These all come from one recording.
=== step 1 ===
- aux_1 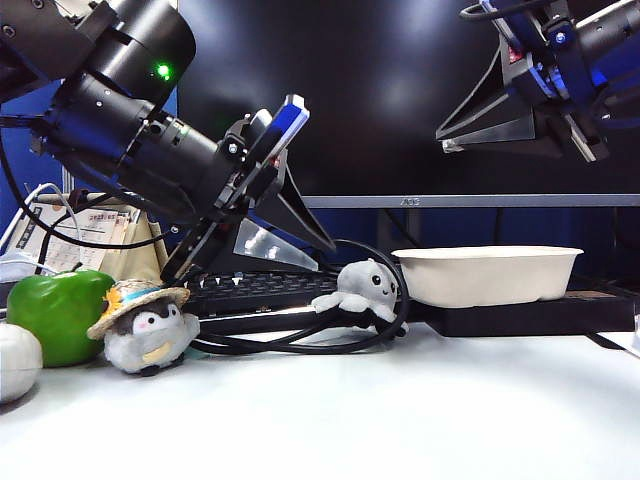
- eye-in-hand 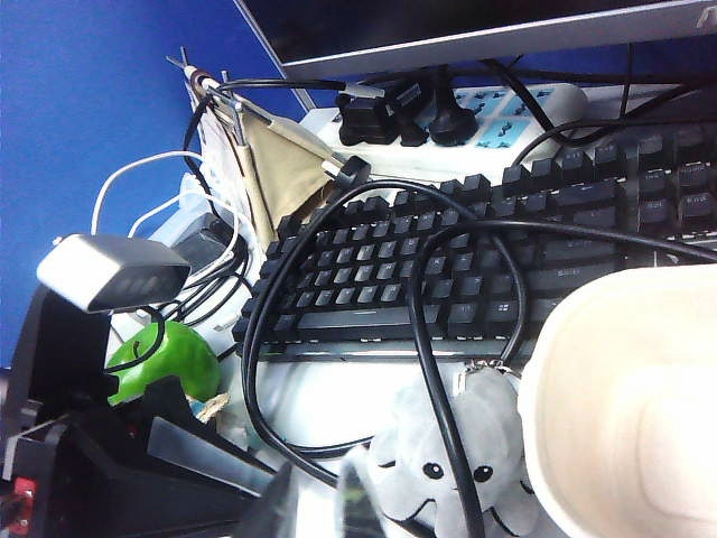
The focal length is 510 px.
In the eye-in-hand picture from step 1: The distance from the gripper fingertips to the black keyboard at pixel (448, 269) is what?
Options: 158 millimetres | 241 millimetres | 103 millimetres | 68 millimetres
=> 241 millimetres
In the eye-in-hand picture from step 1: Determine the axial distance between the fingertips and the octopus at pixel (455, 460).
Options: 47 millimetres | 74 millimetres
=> 74 millimetres
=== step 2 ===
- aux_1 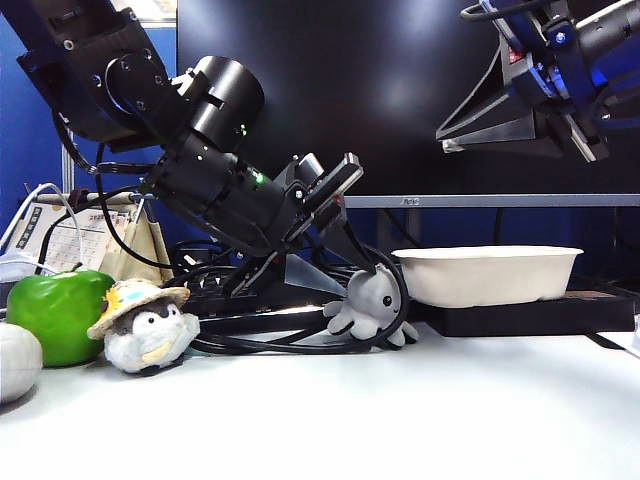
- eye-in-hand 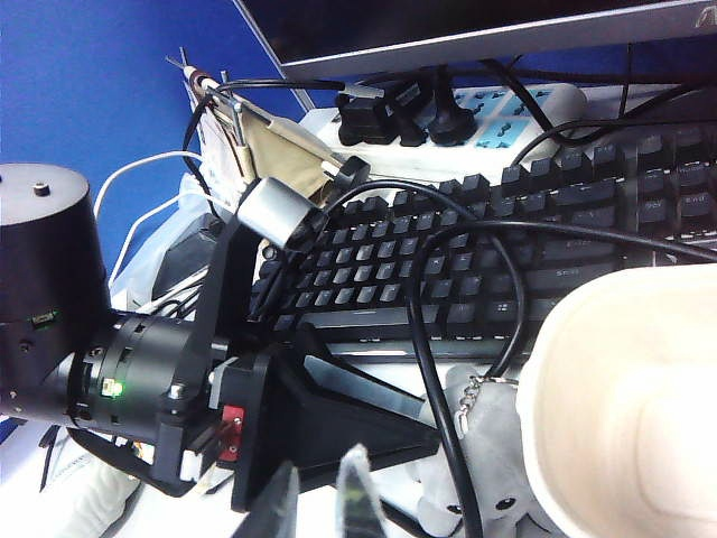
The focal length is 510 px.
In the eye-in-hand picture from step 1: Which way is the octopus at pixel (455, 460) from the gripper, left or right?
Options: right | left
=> right
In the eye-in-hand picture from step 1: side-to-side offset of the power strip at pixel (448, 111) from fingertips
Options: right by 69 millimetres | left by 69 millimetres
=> right by 69 millimetres
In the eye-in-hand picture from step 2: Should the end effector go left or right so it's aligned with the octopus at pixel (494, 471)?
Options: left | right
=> right
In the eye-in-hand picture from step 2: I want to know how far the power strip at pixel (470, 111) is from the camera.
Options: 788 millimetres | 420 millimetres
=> 420 millimetres
